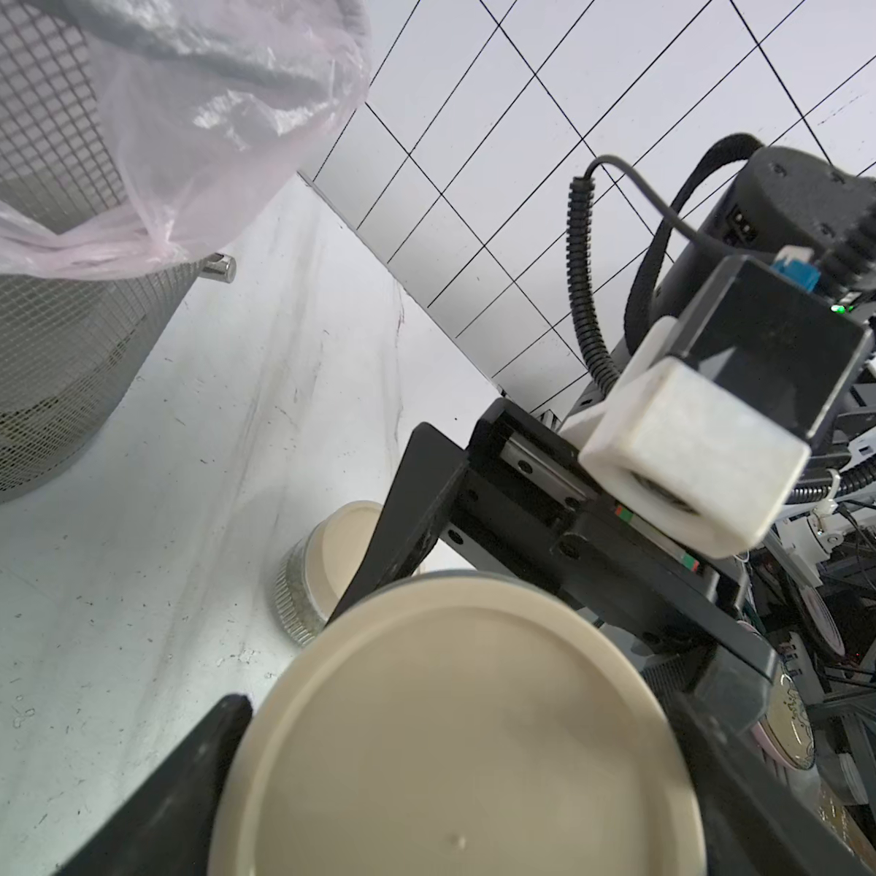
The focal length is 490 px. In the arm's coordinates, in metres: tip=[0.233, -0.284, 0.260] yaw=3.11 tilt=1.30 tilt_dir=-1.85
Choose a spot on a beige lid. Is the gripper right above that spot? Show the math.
Beige lid: at (460, 737)
Going straight down, the gripper lands at: (453, 718)
Offset right in the picture ≈ -0.005 m
Offset up in the picture ≈ -0.005 m
Picture right, in the arm's axes = (cos(yaw), sin(yaw)) = (cos(3.11), sin(3.11)) = (-1.000, 0.032)
Picture up, in the arm's axes = (-sin(yaw), cos(yaw)) = (-0.032, -1.000)
Move = offset right · picture right + offset up · picture up = -0.005 · (-1.000, 0.032) + (-0.005) · (-0.032, -1.000) = (0.005, 0.005) m
Target = tip + move = (0.233, -0.284) + (0.005, 0.005) = (0.238, -0.279) m
Length of the move = √(0.005² + 0.005²) = 0.007 m
Lined up (within 0.02 m)? 0.007 < 0.02, so yes
